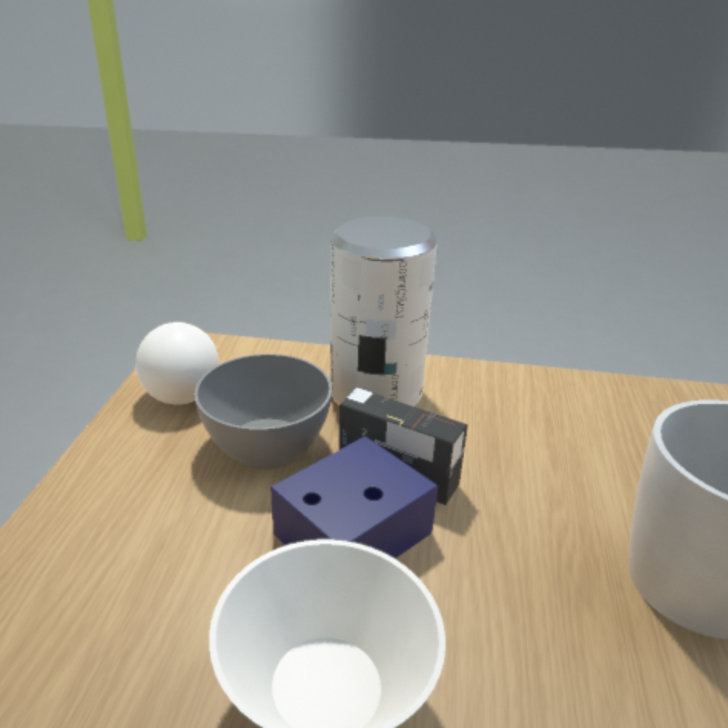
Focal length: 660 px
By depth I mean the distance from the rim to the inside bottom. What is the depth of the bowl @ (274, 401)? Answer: 1.6 in.
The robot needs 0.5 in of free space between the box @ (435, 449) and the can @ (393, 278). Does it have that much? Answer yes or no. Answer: Yes.
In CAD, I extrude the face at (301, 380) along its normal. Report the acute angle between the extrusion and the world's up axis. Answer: 76 degrees.
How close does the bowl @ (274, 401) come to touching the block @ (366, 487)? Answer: 1.0 in.
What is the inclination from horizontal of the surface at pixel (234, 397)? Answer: 66 degrees.
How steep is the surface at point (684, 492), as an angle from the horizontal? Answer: 89 degrees.
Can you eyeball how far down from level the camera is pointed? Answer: 31 degrees.
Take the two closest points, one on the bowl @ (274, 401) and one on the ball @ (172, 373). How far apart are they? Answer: 0.6 in.
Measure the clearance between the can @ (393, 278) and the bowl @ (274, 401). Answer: 0.8 in.
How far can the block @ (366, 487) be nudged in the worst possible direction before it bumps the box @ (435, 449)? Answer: 0.2 in.
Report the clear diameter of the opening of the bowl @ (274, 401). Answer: 3.2 in.
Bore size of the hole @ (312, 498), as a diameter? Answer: 0.4 in.
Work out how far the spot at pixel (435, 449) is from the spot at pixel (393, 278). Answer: 4.1 in.
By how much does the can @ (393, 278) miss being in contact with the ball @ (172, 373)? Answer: 3.0 in.
